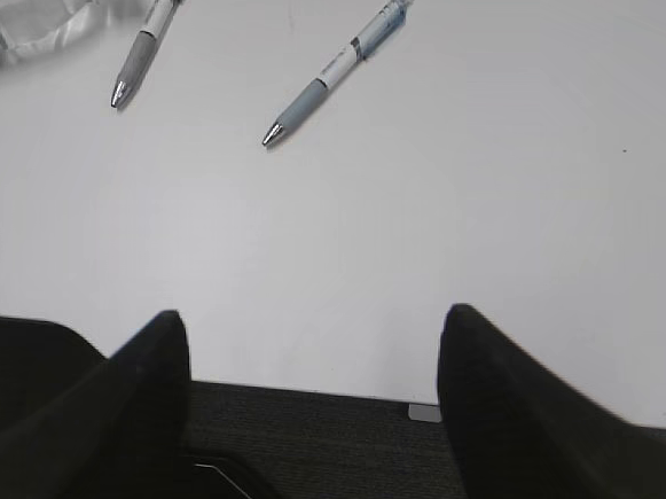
Input: Determine whether pixel (x=357, y=316) is located at a distance greater than 100 mm from the camera.
1) Yes 2) No
Output: 1
Input: Quick one: depth of pixel (x=151, y=220)?
1) 627 mm 2) 1204 mm 3) 327 mm
Output: 3
Input: Checking: how far is pixel (x=342, y=373) from my camera right now?
1) 163 mm 2) 302 mm
Output: 2
Input: Checking: how far is pixel (x=535, y=473) from my camera right now?
1) 113 mm 2) 77 mm
Output: 2
Input: From the camera, how far is pixel (x=382, y=208)?
1) 329 mm 2) 847 mm 3) 528 mm
Output: 1
Input: Depth estimate for pixel (x=473, y=235), please.
1) 606 mm 2) 174 mm 3) 324 mm 4) 93 mm
Output: 3
Input: What depth does the camera see pixel (x=243, y=127) at?
1) 725 mm 2) 345 mm
Output: 2
Input: how far apart pixel (x=473, y=235) and pixel (x=151, y=220)
1) 277 mm 2) 187 mm 3) 85 mm 4) 126 mm
Output: 2
